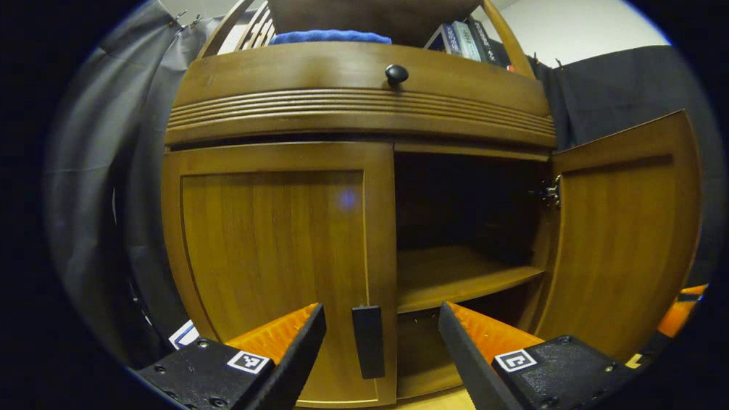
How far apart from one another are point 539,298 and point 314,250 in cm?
37.6

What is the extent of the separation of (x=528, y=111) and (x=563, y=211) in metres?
0.174

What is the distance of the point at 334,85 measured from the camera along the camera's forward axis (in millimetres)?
214

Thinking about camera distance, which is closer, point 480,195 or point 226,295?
point 226,295

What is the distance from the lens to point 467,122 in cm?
23.2

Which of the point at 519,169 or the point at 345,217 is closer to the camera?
the point at 345,217

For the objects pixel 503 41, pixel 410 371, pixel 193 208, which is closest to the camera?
pixel 193 208

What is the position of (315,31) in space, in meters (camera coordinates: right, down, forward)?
(-0.079, -0.285, 0.242)

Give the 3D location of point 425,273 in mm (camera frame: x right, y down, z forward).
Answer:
(100, 132, 366)

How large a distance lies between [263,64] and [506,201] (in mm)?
464

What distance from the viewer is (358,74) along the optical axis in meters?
0.218

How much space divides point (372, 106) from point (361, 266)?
0.190 metres

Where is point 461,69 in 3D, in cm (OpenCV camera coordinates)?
(12.3, -20.3, 23.6)

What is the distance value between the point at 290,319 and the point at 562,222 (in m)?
0.358

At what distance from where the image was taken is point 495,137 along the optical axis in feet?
0.781

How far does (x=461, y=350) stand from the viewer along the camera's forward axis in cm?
9.0

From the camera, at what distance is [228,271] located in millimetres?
211

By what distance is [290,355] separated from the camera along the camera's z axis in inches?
3.22

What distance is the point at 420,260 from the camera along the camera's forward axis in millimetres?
443

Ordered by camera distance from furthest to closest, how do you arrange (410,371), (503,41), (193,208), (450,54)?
(410,371), (503,41), (450,54), (193,208)

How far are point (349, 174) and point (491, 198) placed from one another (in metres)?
0.349

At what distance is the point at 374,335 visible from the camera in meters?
0.207

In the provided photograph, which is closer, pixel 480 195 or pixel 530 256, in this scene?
pixel 530 256
